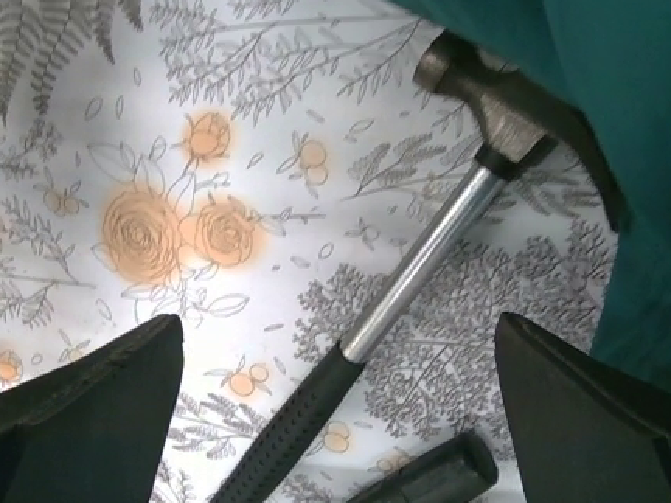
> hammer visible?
Yes.
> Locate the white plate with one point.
I don't see any white plate in this image.
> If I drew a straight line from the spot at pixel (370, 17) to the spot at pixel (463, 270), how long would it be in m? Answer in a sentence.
The real-world distance between the spot at pixel (370, 17) and the spot at pixel (463, 270) is approximately 0.095 meters.
